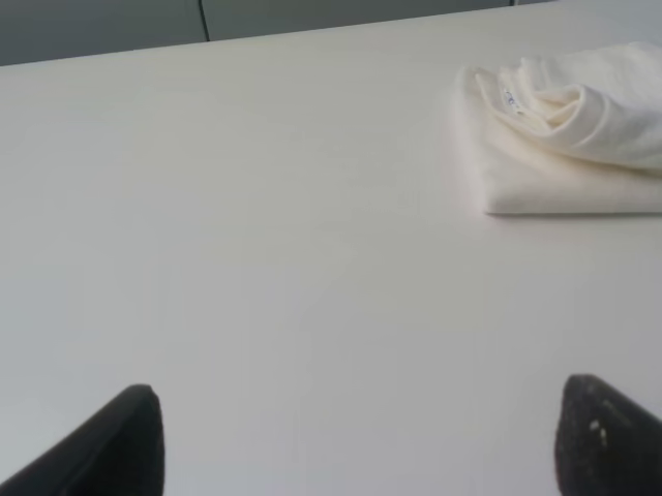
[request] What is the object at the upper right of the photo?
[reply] It looks like a folded white cloth, such as a towel.
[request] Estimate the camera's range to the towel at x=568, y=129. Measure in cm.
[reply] 45.3 centimetres
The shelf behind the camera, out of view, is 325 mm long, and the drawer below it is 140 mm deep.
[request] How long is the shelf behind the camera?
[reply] 325 mm
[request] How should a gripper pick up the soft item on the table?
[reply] Pinch a raised fold gently and lift slowly so that it doesn't drag or come undone.
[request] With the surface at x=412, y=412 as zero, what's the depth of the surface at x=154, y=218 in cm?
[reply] 10.8 centimetres
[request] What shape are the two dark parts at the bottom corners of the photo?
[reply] They are tapered, with rounded tips pointing up into the photo.
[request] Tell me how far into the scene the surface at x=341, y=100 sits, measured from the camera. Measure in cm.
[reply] 59.0 centimetres
